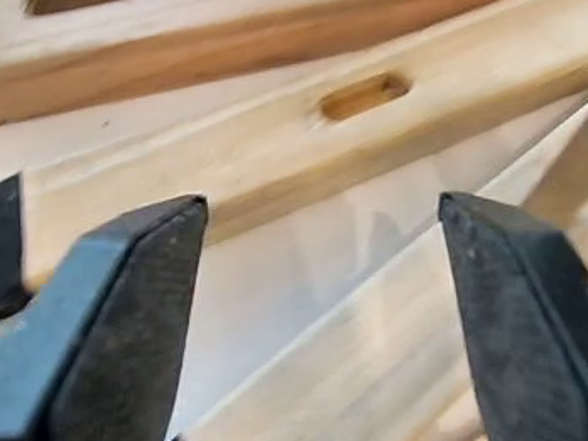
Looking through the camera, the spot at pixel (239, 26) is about 0.161 meters away.
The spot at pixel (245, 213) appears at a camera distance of 0.149 meters.
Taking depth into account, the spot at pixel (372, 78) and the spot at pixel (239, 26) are 0.046 meters apart.
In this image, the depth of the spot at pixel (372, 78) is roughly 0.156 meters.
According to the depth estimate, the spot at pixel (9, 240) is 0.143 meters from the camera.
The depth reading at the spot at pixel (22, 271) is 0.139 meters.
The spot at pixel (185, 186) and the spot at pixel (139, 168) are 0.015 meters apart.
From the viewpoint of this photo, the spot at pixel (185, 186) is 0.145 meters away.
